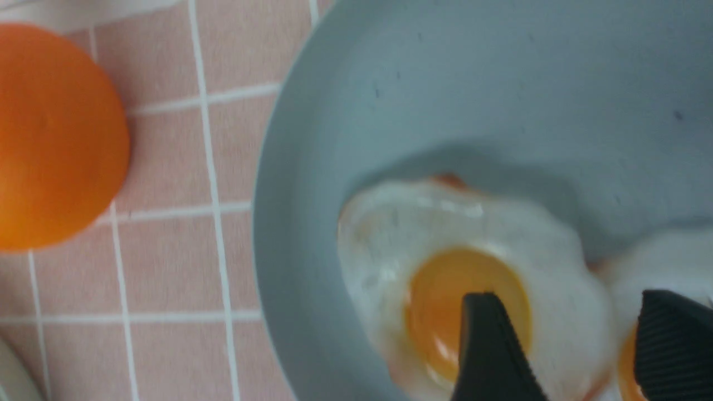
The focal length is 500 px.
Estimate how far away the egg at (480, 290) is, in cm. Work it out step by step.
Actual span ≈ 8.2 cm
Edges: (346, 290), (605, 290)
Apparent span = 605 − 346 = 259 px
Distance = focal length × actual span ÷ apparent span = 500 × 8.2 ÷ 259 = 15.8 cm
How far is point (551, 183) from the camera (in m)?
0.158
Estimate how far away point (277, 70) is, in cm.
18.9
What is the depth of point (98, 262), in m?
0.222
